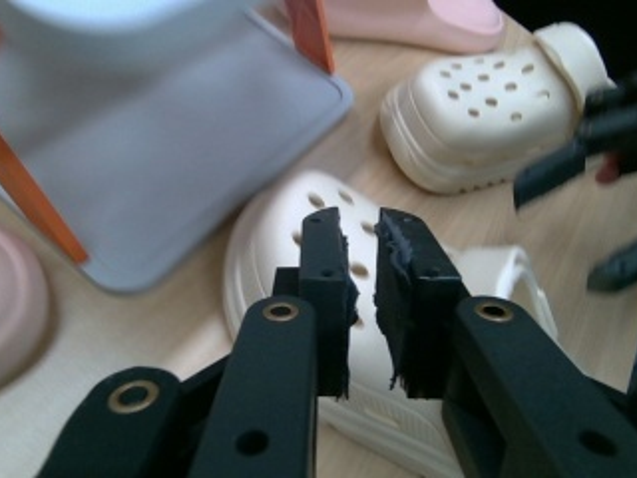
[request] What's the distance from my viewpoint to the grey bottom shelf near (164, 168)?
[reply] roughly 27.0cm
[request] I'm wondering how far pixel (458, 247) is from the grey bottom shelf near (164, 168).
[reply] roughly 21.6cm
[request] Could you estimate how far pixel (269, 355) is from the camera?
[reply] roughly 6.2cm
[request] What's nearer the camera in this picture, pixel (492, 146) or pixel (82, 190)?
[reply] pixel (82, 190)
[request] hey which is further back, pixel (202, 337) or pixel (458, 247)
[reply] pixel (458, 247)
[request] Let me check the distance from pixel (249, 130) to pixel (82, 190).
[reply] roughly 11.5cm
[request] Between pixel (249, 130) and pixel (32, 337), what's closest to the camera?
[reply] pixel (32, 337)
